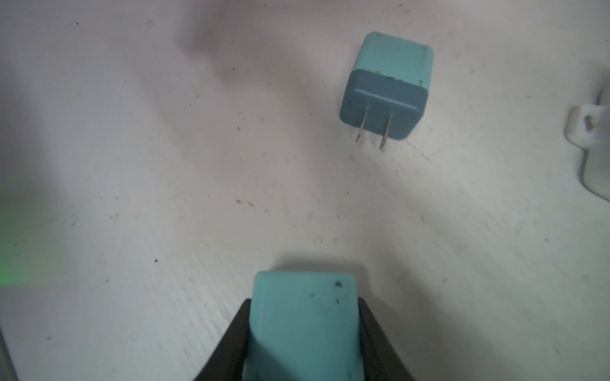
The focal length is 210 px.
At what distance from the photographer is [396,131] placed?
12.2cm

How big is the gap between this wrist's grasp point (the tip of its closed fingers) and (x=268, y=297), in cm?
2.4

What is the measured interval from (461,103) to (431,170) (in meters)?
0.05

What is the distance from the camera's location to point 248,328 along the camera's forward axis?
0.253 ft

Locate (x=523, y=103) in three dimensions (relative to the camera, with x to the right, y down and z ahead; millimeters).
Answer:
(141, -50, 137)

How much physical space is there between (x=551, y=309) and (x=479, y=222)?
4.5 centimetres

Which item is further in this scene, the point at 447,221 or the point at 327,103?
the point at 327,103

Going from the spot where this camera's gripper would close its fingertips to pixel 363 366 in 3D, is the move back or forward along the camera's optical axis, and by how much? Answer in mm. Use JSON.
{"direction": "back", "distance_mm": 21}

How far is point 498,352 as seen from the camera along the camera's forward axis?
3.74 inches

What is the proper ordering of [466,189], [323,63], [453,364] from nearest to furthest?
1. [453,364]
2. [466,189]
3. [323,63]

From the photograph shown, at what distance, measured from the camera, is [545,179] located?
0.12m

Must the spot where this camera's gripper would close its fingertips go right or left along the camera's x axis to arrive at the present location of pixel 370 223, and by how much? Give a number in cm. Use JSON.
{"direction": "right", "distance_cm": 3.6}

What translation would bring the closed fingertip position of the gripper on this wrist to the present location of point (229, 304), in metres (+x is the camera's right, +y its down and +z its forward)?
(-0.034, 0.002, 0.007)

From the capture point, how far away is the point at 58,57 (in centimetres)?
15.0

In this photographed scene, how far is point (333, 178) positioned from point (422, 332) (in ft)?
0.26

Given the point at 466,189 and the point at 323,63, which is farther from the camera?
the point at 323,63

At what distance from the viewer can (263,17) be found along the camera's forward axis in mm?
163

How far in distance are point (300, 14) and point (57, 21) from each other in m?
0.18

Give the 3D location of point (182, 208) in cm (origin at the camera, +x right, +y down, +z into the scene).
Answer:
(-6.6, 1.1, 11.6)

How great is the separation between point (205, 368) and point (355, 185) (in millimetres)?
96

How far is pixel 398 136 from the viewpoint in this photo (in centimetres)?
12.5

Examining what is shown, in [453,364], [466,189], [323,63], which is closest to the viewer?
[453,364]

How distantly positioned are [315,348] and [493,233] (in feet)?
0.35

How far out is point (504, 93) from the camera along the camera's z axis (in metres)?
0.14

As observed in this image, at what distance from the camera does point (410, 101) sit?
0.350ft

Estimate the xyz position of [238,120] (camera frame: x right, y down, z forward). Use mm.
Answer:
(-41, -39, 133)
